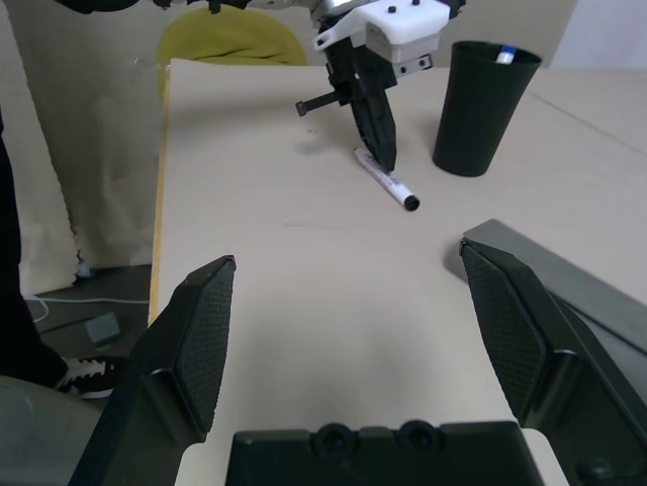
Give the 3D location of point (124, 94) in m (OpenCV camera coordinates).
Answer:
(-0.492, -0.376, 1.002)

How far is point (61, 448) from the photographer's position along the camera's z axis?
32.3 cm

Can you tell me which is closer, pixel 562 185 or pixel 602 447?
pixel 602 447

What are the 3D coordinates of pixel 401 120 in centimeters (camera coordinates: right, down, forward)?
(11.3, -16.5, 53.7)

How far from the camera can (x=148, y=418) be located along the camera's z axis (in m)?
0.077

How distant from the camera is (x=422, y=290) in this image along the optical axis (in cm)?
29.2

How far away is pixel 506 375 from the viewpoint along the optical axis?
96 mm

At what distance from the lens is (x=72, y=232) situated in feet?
3.862

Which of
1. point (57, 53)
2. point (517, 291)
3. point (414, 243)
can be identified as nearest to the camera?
point (517, 291)

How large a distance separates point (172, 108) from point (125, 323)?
881 millimetres

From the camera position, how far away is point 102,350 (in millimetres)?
1095

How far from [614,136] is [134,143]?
1.073 m

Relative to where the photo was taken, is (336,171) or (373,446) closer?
(373,446)

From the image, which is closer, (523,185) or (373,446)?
(373,446)

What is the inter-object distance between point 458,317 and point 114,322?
1.138m

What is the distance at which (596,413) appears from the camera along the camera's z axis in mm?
72

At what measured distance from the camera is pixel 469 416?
0.715 ft

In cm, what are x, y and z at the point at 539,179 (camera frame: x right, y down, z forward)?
(24.6, -7.1, 44.1)

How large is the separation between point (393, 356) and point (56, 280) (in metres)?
1.298

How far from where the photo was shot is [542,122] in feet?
1.913

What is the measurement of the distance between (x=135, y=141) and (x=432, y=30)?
1006mm

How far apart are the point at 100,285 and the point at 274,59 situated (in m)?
0.890

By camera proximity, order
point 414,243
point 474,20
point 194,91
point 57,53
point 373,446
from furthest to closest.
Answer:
point 474,20 > point 57,53 > point 194,91 > point 414,243 > point 373,446
